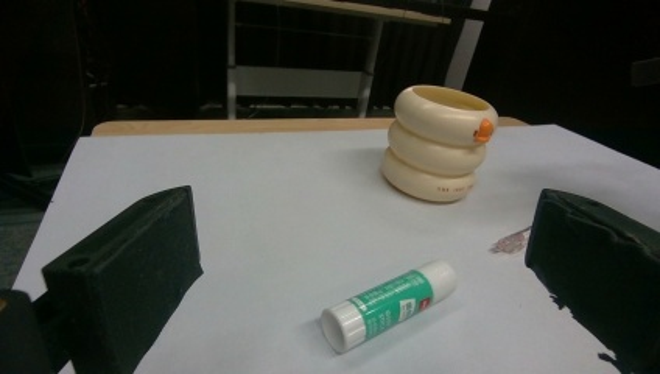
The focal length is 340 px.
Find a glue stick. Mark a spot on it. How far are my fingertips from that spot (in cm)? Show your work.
Where the fingertips would meet: at (360, 207), depth ≈ 11.2 cm
Glue stick: at (360, 317), depth ≈ 18.7 cm
Ahead = object depth - fingertip depth = 18.7 - 11.2 = 7.5 cm
Right of the fingertips ≈ 0.7 cm
Down from the fingertips ≈ 6.5 cm
Straight-line distance = √(ahead² + right² + down²) = √(7.5² + 0.7² + 6.5²) = 9.9 cm
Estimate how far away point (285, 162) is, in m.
0.382
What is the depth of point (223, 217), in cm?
28.1
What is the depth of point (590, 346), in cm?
22.2
